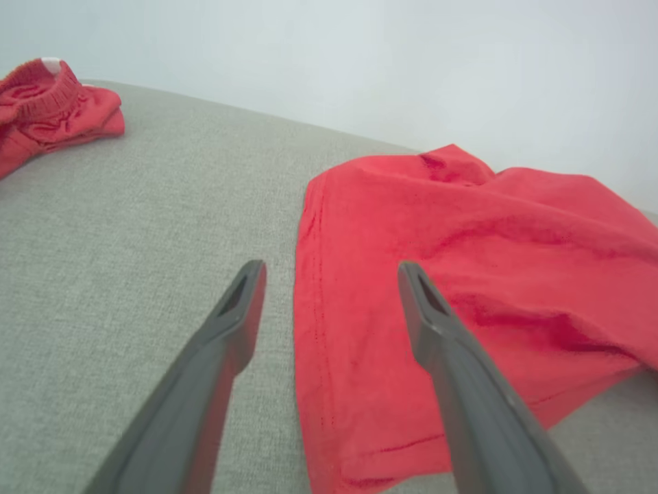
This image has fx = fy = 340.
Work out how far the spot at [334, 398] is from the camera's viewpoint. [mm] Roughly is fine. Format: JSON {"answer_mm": 158}
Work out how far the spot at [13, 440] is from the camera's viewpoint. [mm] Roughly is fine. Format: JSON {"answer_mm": 122}
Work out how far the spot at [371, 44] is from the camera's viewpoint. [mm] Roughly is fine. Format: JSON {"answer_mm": 555}
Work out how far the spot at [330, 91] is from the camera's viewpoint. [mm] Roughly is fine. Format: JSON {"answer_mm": 595}
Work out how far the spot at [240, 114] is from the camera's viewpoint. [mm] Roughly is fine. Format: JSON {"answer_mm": 391}
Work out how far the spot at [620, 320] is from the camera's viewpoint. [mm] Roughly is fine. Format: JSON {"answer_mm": 201}
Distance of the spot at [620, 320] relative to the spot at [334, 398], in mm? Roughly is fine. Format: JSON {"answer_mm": 184}
